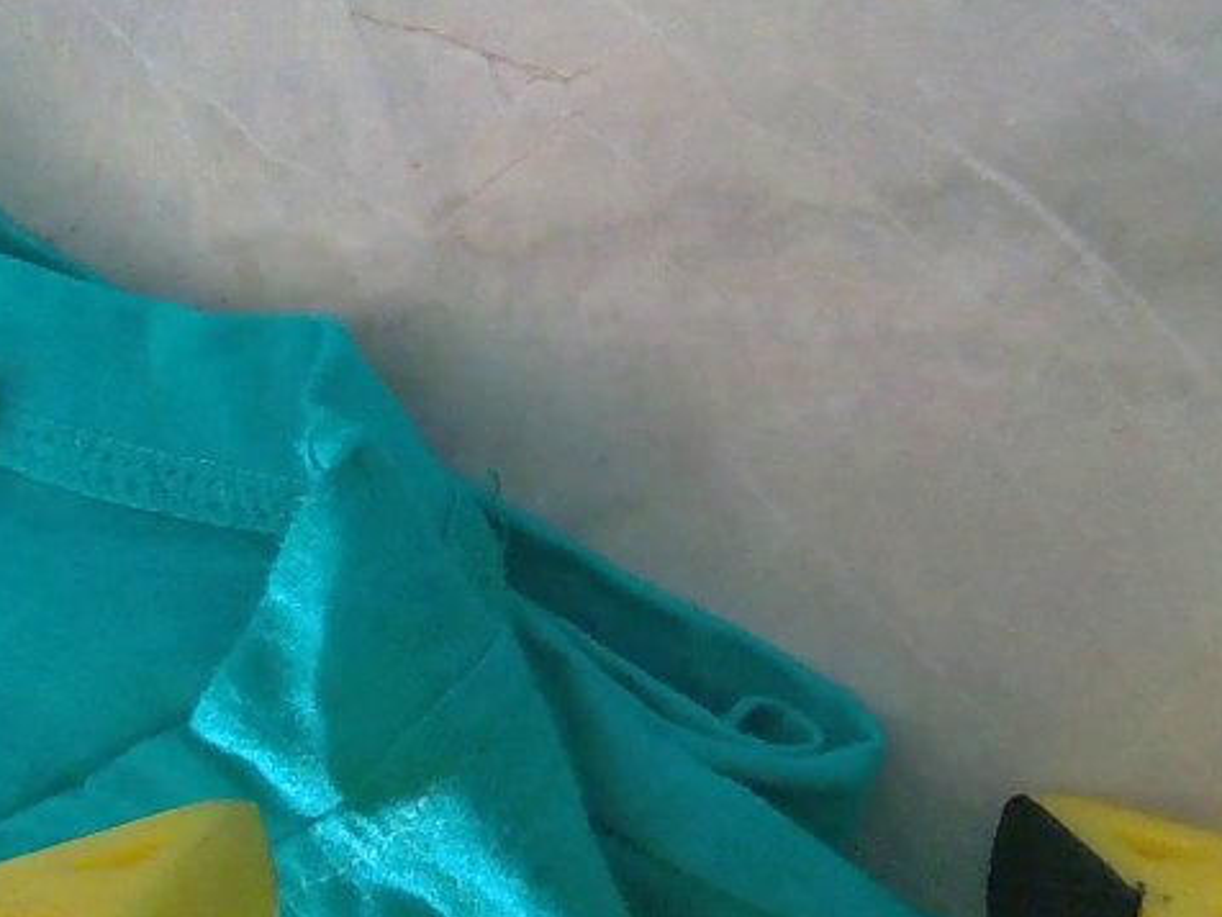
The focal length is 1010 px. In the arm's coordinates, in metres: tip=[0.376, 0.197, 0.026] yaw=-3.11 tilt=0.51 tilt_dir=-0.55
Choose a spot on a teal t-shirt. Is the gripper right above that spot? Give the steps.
Teal t-shirt: pixel (558, 802)
Spot straight below the gripper: (633, 851)
Gap right in the picture ≈ -0.003 m
Gap up in the picture ≈ 0.008 m
Picture right, in the arm's axes = (cos(yaw), sin(yaw)) = (cos(-3.11), sin(-3.11)) = (-1.000, -0.032)
Picture up, in the arm's axes = (-sin(yaw), cos(yaw)) = (0.032, -1.000)
Move = gap right × picture right + gap up × picture up = -0.003 × (-1.000, -0.032) + 0.008 × (0.032, -1.000) = (0.003, -0.008) m
Target = tip + move = (0.376, 0.197) + (0.003, -0.008) = (0.379, 0.189) m
Length of the move = √(0.003² + (-0.008)²) = 0.009 m
Lined up (within 0.02 m)? 0.009 < 0.02, so yes
